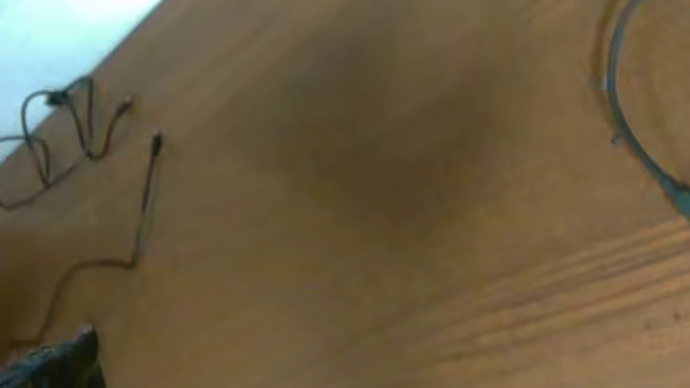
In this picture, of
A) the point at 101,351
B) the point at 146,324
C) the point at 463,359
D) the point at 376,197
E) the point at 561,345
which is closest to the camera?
the point at 561,345

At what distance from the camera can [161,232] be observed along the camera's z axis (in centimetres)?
65.1

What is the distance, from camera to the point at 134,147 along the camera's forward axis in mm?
698

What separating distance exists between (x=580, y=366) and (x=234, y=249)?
308 millimetres

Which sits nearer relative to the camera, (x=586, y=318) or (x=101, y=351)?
(x=586, y=318)

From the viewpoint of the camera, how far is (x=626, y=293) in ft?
1.124

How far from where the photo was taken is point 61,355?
9.3 cm

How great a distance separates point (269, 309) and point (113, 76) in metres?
0.343

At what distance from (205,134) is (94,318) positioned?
241 mm

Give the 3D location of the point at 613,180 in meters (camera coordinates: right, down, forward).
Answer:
(0.144, -0.007, 0.349)

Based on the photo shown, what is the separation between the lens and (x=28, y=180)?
86.1cm

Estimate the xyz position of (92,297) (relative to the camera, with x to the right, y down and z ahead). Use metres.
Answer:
(-0.250, 0.101, 0.731)

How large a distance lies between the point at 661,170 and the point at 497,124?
10.5cm

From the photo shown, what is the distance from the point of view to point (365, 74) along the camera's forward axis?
48.2cm

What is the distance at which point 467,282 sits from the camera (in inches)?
16.28

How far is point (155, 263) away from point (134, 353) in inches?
3.41

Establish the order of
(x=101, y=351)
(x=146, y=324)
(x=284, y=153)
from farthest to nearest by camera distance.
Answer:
(x=101, y=351)
(x=146, y=324)
(x=284, y=153)

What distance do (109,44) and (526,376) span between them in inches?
22.13

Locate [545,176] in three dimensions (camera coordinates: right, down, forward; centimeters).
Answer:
(11.5, -1.0, 37.8)

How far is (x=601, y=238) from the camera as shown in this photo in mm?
353

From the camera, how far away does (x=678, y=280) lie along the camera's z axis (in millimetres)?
323

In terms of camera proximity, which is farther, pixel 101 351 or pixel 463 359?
pixel 101 351

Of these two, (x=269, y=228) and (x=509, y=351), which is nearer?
(x=509, y=351)
